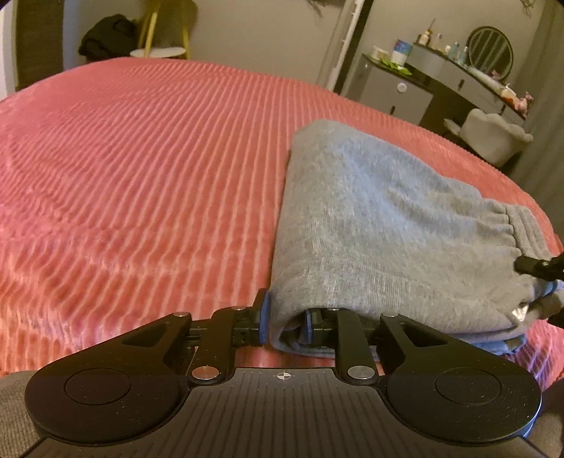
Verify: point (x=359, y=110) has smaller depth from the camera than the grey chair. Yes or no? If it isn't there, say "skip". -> yes
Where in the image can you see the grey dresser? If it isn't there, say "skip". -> (x=398, y=88)
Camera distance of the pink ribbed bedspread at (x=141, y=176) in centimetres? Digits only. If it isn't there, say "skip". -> 24.4
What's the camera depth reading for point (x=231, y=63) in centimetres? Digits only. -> 159.2
